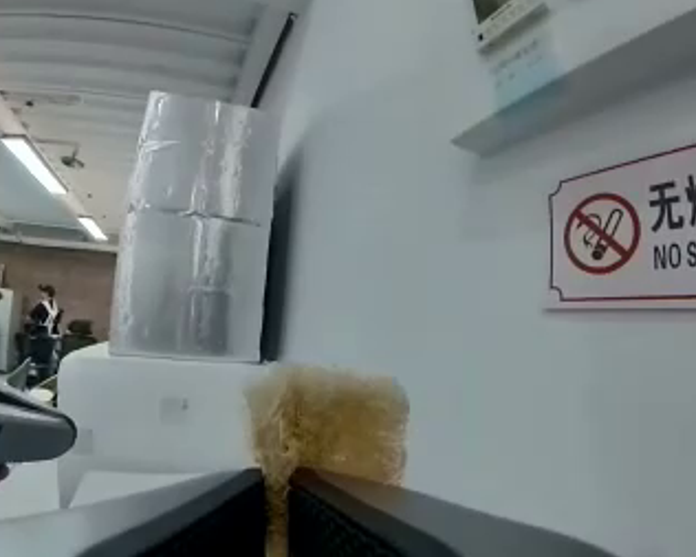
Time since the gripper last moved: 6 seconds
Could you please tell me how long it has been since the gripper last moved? 6 seconds.
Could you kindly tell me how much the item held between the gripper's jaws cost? Sorry, I can't tell its price from the photo.
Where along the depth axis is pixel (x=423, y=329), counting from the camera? Approx. 0.410 m.
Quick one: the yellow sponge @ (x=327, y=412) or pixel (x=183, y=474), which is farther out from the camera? Pixel (x=183, y=474).
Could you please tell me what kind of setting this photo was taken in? An indoor room, likely an office or workspace.
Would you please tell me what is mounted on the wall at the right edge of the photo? It is a no-smoking sign with Chinese and English text.
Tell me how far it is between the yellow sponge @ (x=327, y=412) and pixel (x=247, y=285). Approx. 0.706 m.
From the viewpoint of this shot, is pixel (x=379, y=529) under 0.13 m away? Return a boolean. True
